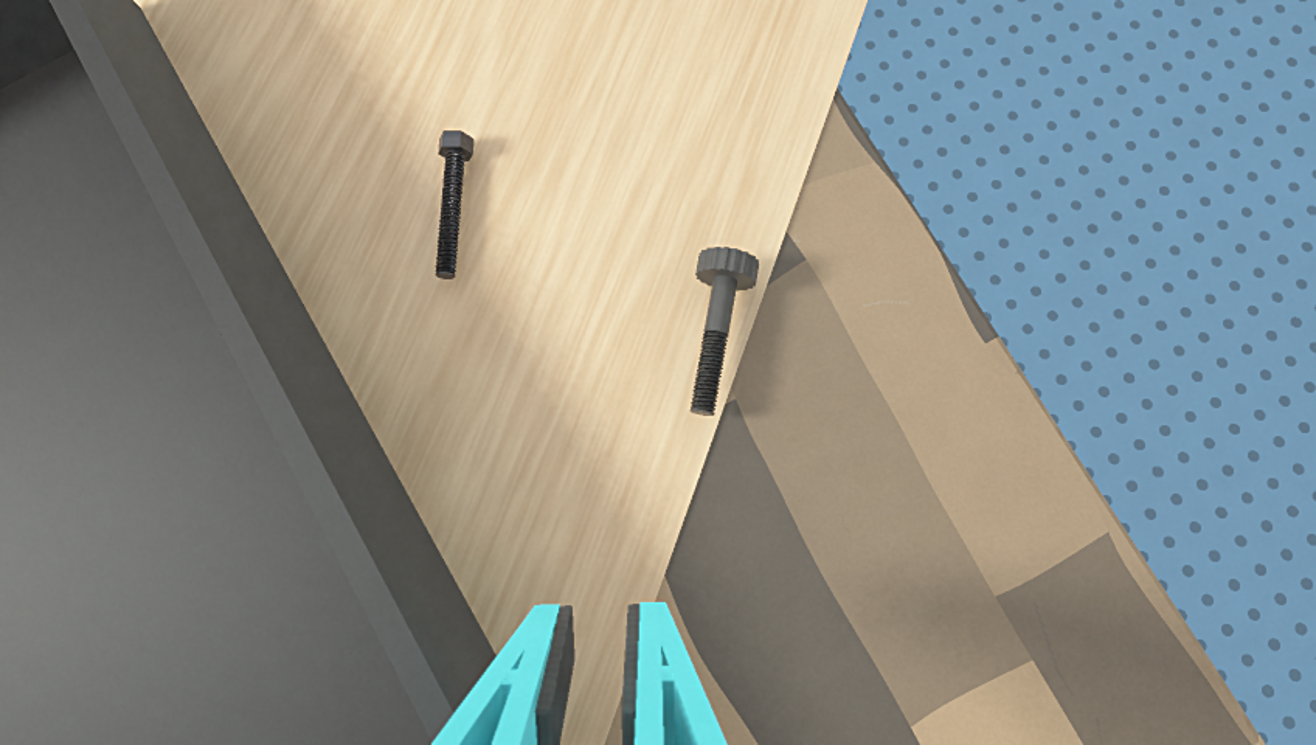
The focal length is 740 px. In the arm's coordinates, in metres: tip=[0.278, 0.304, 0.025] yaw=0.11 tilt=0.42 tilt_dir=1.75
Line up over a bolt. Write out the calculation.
Bolt: pixel (723, 281)
Going straight down, the gripper lands at: (622, 605)
Gap right in the image ≈ 0.026 m
Gap up in the image ≈ 0.073 m
Image right, in the arm's axes = (cos(yaw), sin(yaw)) = (cos(0.11), sin(0.11)) = (0.994, 0.110)
Image up, in the arm's axes = (-sin(yaw), cos(yaw)) = (-0.110, 0.994)
Move = gap right × image right + gap up × image up = 0.026 × (0.994, 0.110) + 0.073 × (-0.110, 0.994) = (0.018, 0.075) m
New position = tip + move = (0.278, 0.304) + (0.018, 0.075) = (0.296, 0.379) m
Length of the move = √(0.018² + 0.075²) = 0.077 m
Lined up already (within 0.02 m)? 0.077 ≥ 0.02, so no
